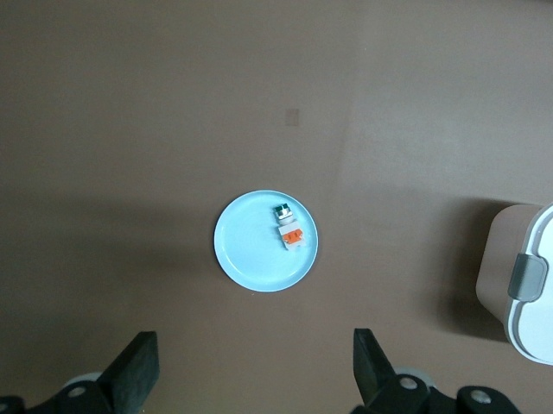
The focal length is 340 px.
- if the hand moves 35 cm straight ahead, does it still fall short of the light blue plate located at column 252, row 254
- yes
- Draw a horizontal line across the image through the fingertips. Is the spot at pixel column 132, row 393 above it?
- no
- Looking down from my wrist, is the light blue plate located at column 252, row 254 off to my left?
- yes
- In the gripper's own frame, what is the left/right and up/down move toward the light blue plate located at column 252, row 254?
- left 4.0 cm, down 5.6 cm
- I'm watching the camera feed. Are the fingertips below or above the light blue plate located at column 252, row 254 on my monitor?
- below
